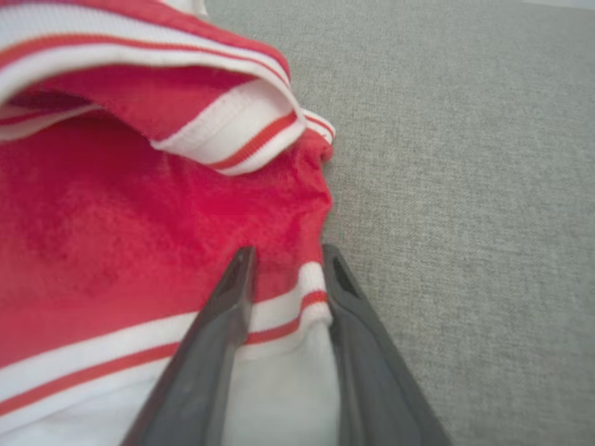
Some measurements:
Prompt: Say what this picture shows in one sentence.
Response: A gripper's dark fingers are at the edge of a red and white striped cloth on a grey surface.

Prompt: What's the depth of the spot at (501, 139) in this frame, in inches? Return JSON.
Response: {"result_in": 5.1}

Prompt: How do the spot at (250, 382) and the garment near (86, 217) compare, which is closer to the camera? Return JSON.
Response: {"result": "spot at (250, 382)"}

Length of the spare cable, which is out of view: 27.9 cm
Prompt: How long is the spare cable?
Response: 27.9 cm

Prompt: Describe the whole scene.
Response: A red cloth with white bands and thin red stripes lies partly folded on a plain grey surface. Two dark gripper fingers reach in from the bottom of the view, at the cloth's striped edge. The rest of the grey surface on the right is empty.

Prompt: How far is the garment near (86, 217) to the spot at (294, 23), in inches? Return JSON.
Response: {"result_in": 6.6}

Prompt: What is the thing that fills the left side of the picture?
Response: A red and white striped cloth

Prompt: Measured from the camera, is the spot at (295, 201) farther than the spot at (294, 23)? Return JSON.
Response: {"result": false}

